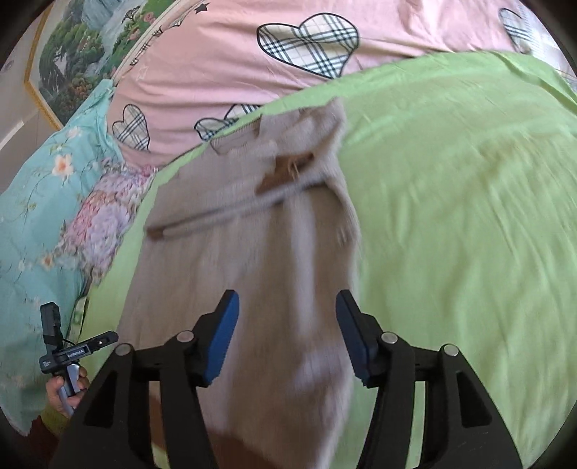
Prompt: What's the distance from my viewpoint to the spot at pixel (x=253, y=223) in cm? A rough figure will do.
Response: Somewhere near 29 centimetres.

Prompt: Is the spot at pixel (x=285, y=163) set back farther from the camera than the spot at pixel (x=190, y=60)? Answer yes or no.
Response: No

Prompt: For this image, determine the depth of the spot at pixel (x=215, y=197). (Unit: cm) A rough figure will do.
Response: It's roughly 33 centimetres from the lens.

Prompt: Of the spot at pixel (x=442, y=259) and the spot at pixel (x=377, y=233), which is a longer way from the camera?
Response: That's the spot at pixel (x=377, y=233).

